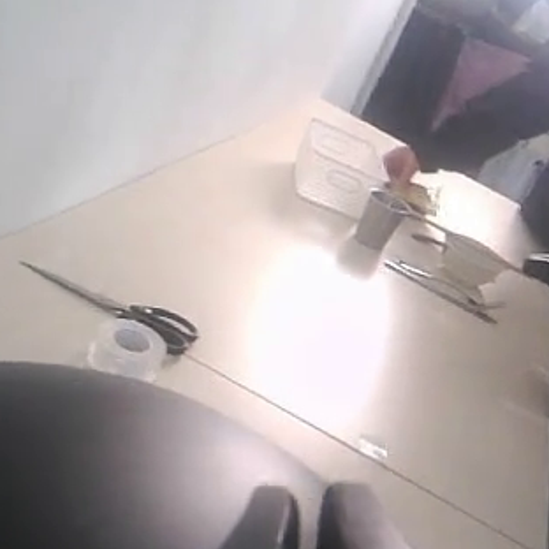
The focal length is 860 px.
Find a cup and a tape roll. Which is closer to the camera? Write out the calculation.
Cup: at (386, 210), depth ≈ 122.4 cm
Tape roll: at (129, 351), depth ≈ 77.7 cm
Compare the depths: 77.7 < 122.4
Closer to the camera: tape roll
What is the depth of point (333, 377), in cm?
93.0
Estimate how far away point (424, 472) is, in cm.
86.5
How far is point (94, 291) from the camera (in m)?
0.844
